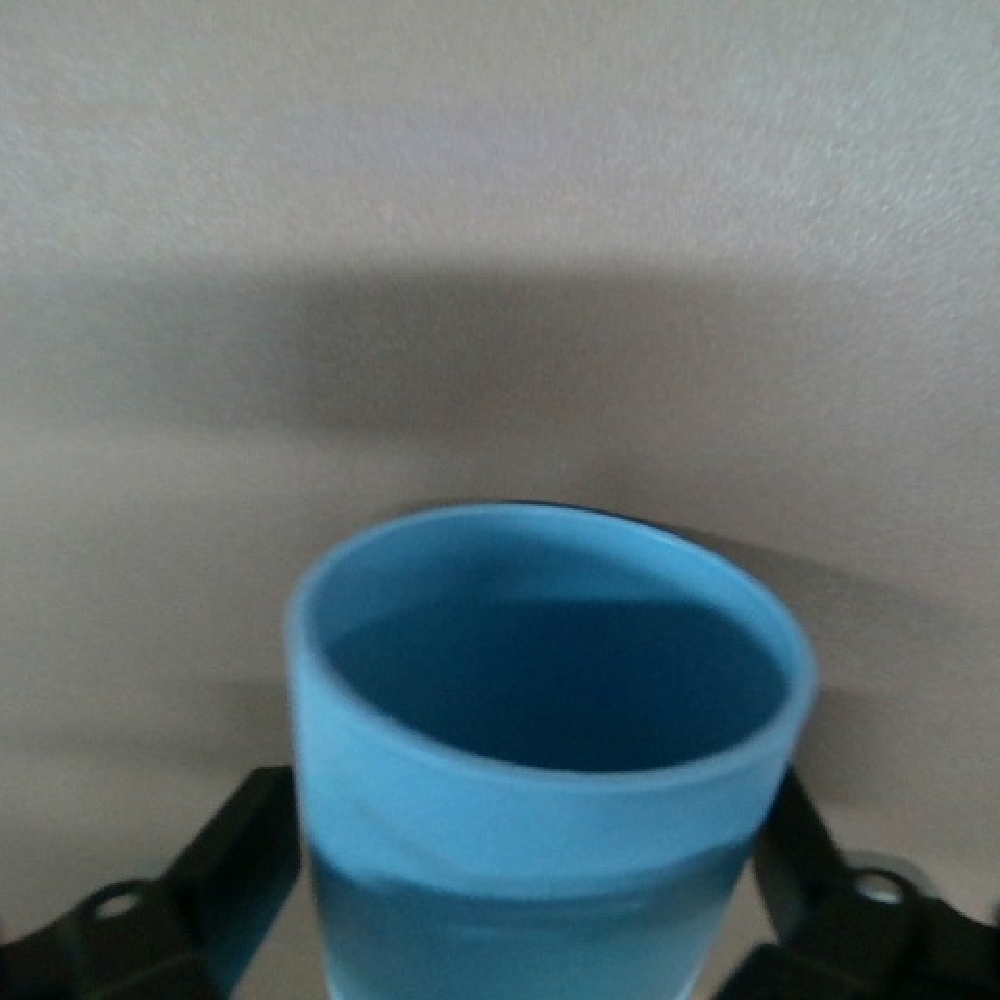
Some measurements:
- the move, not forward, that aims the claw at the cup at column 555, row 703, in cm? Round it.
- Right: 1 cm, then up: 2 cm.
- In this picture, how far from the camera is the cup at column 555, row 703, in cm? Round it.
- ~17 cm.
